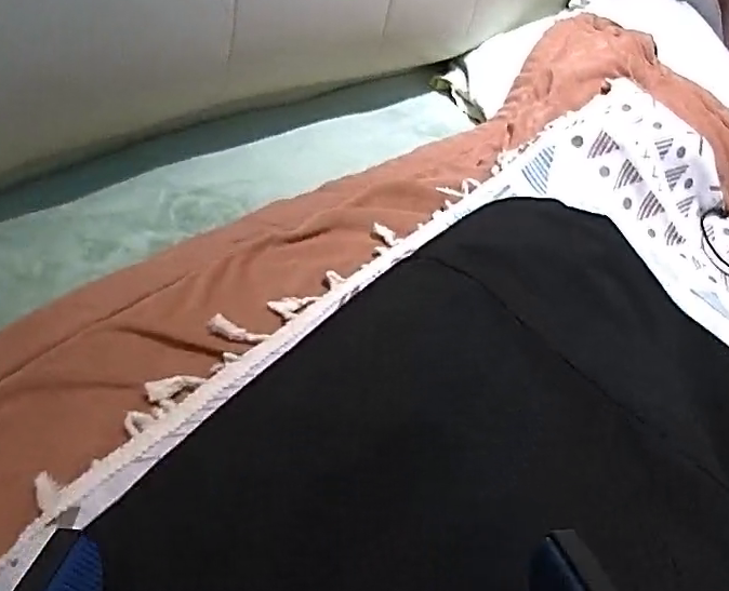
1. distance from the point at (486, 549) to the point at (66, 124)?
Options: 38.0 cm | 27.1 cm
38.0 cm
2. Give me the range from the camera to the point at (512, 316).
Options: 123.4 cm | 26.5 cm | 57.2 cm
26.5 cm
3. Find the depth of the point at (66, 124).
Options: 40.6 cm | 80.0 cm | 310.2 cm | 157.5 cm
40.6 cm
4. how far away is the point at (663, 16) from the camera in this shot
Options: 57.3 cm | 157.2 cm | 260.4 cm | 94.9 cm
94.9 cm
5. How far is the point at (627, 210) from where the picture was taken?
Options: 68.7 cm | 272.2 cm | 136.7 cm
68.7 cm
